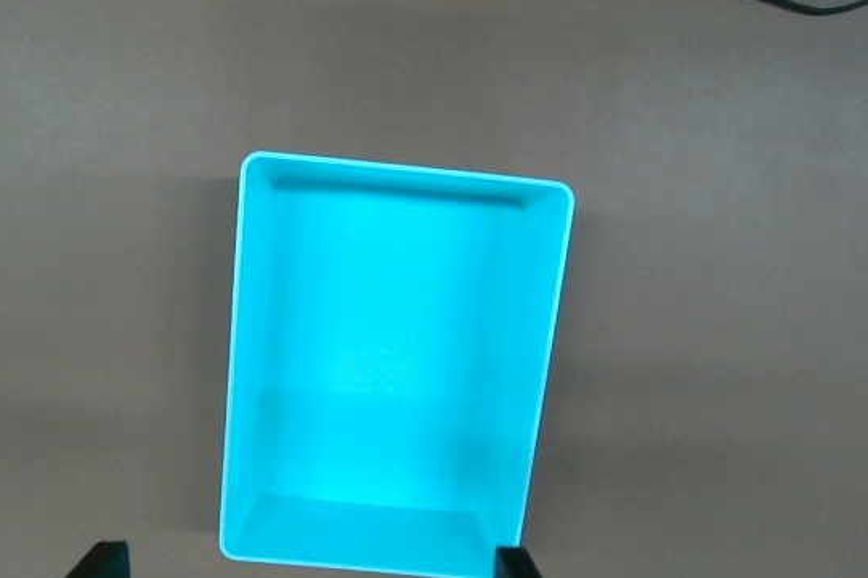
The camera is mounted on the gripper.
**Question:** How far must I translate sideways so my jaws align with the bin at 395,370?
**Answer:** Right 4.8 centimetres.

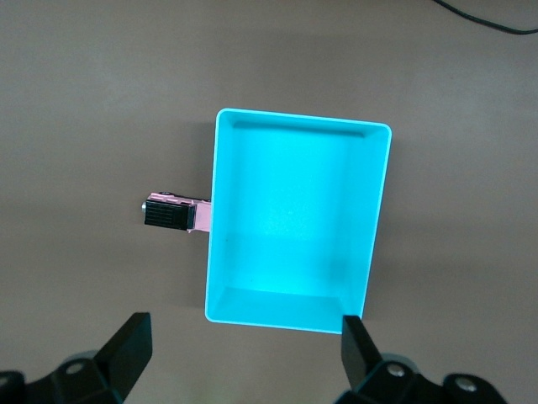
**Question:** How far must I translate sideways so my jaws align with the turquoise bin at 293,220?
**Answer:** Right 5.4 centimetres.

